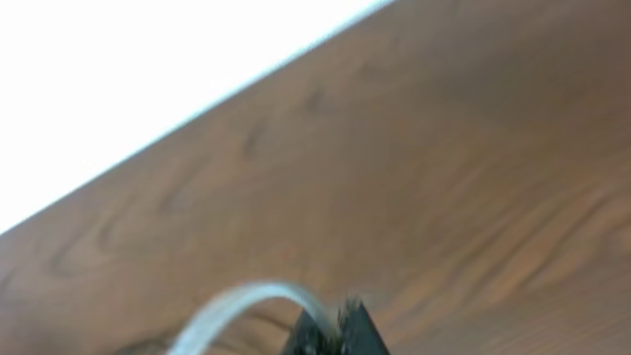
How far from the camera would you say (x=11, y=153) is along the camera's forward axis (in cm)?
54.2

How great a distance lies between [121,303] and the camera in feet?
1.692

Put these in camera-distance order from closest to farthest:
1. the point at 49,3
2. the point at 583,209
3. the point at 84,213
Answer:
the point at 583,209 → the point at 49,3 → the point at 84,213

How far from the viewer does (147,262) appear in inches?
20.51

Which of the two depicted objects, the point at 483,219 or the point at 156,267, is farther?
the point at 156,267

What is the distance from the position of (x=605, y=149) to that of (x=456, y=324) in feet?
0.647

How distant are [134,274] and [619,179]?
0.525m

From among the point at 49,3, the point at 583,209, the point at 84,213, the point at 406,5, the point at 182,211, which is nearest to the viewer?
the point at 583,209

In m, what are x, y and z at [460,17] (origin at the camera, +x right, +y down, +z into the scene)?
(0.157, -0.172, 0.453)

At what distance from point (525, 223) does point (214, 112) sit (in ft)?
1.285

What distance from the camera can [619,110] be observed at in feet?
1.177

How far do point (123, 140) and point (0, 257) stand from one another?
11.26 inches

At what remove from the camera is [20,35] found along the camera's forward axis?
0.414 meters

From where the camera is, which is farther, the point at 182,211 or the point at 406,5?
the point at 182,211

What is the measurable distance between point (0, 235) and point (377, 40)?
2.106 feet

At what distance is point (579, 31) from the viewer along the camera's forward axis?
39.5 cm

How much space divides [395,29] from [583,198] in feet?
0.876

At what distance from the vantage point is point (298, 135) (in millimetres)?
489

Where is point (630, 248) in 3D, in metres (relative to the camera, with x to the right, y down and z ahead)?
(0.249, 0.056, 0.324)

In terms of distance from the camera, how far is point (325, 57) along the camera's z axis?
510 millimetres

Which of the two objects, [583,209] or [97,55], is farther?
[97,55]

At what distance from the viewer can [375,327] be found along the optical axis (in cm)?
38.6

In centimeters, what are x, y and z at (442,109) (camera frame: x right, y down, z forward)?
(12.9, -6.9, 42.7)
